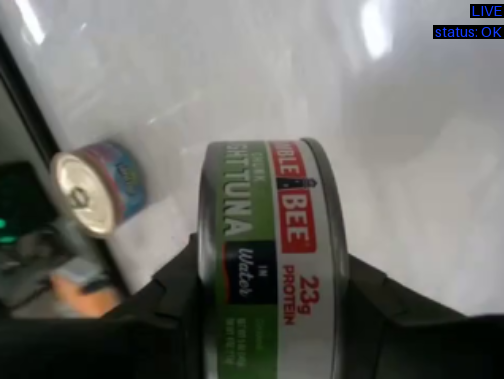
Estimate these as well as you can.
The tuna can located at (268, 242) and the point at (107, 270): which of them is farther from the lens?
The point at (107, 270)
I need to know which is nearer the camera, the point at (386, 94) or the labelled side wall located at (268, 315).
The labelled side wall located at (268, 315)
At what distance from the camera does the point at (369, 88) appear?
Roughly 198 mm
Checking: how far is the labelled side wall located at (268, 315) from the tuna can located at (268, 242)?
Roughly 15 mm
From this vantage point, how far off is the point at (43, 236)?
Roughly 2401 mm
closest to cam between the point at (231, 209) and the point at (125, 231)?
The point at (231, 209)
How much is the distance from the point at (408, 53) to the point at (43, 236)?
Roughly 2788 mm
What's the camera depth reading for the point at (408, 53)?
Roughly 183 mm
